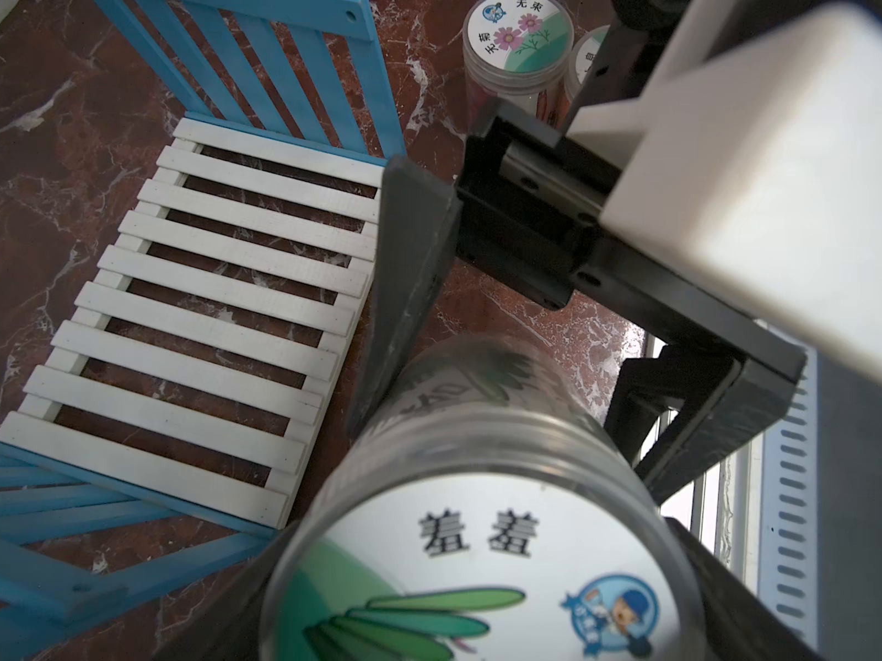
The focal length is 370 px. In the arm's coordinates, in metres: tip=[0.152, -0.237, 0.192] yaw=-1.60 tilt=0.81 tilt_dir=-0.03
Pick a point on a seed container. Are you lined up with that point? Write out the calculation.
Seed container: at (472, 544)
Going straight down, the gripper lands at: (484, 538)
Offset right in the image ~ -0.002 m
Offset up in the image ~ 0.004 m
Image right, in the arm's axes = (cos(yaw), sin(yaw)) = (cos(-1.60), sin(-1.60)) = (-0.029, -1.000)
Image up, in the arm's axes = (-sin(yaw), cos(yaw)) = (1.000, -0.029)
Move = offset right * image right + offset up * image up = -0.002 * (-0.029, -1.000) + 0.004 * (1.000, -0.029) = (0.004, 0.002) m
New position = tip + move = (0.152, -0.237) + (0.004, 0.002) = (0.156, -0.235) m
Length of the move = sqrt(0.004**2 + 0.002**2) = 0.004 m
Lined up (within 0.02 m)? 0.004 < 0.02, so yes
